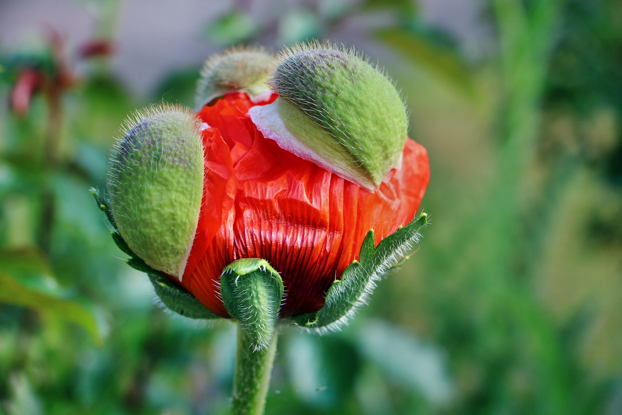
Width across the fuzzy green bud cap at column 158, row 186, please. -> I'd put it at 1.6 cm.
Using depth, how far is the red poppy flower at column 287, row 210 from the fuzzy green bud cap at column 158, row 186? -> Close to 2.3 cm.
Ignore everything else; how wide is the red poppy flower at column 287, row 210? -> About 3.9 cm across.
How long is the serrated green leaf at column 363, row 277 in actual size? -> Around 2.9 cm long.
